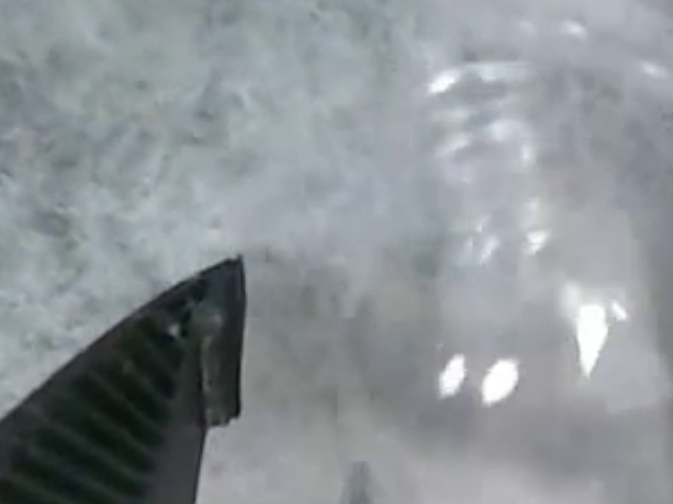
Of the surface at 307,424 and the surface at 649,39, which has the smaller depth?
the surface at 649,39
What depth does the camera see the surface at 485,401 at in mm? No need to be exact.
about 146 mm
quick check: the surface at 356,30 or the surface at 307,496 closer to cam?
the surface at 356,30
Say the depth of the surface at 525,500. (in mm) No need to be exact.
about 155 mm
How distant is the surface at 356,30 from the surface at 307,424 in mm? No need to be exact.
about 59 mm
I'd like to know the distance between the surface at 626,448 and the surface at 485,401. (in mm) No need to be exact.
about 22 mm
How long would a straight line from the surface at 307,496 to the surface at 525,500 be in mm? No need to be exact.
about 32 mm
